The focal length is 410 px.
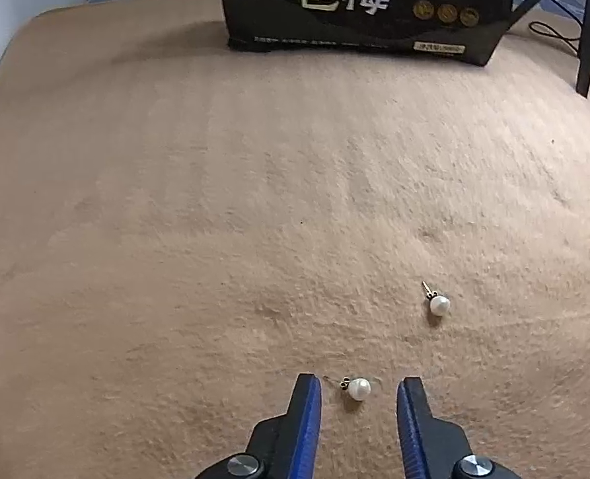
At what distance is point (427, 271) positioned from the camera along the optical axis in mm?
180

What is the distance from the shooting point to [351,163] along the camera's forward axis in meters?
0.223

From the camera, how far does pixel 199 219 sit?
19.7 centimetres

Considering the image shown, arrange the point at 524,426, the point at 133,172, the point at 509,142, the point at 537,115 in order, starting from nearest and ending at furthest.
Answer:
the point at 524,426 < the point at 133,172 < the point at 509,142 < the point at 537,115

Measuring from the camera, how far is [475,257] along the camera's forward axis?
0.185 metres

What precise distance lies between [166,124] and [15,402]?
18.1cm

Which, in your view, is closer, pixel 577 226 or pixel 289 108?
pixel 577 226

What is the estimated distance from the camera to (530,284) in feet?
0.577

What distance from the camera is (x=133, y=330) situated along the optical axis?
0.527 ft

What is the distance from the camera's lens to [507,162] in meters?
0.232

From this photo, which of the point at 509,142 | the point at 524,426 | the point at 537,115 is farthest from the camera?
the point at 537,115

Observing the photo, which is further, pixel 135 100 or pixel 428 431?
pixel 135 100

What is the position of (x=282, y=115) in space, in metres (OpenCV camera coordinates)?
(-0.009, -0.079, 0.250)

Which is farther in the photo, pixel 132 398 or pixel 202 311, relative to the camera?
pixel 202 311

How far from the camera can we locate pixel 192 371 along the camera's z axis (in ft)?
0.495

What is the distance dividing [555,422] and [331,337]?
10.5cm

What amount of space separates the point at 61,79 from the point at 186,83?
12.9 cm

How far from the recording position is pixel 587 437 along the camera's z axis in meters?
0.128

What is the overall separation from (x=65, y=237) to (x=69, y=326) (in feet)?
0.173

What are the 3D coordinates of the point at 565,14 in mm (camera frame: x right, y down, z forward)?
(463, -432, 536)

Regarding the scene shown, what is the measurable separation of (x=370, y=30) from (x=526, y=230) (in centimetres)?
20.4

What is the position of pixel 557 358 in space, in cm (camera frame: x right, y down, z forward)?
(11.8, 5.2, 15.1)

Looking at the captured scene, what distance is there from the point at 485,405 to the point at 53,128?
311 mm
